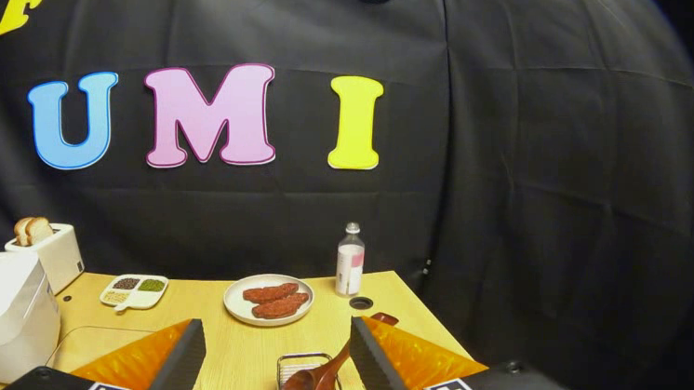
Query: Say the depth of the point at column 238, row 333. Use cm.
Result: 50.1
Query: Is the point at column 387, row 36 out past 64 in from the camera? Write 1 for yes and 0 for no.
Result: 0
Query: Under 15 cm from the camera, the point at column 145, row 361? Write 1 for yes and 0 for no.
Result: 1
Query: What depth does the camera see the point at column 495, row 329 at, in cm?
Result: 79.4
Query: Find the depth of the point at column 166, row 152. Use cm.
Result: 69.2
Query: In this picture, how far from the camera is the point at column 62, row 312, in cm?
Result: 38.9
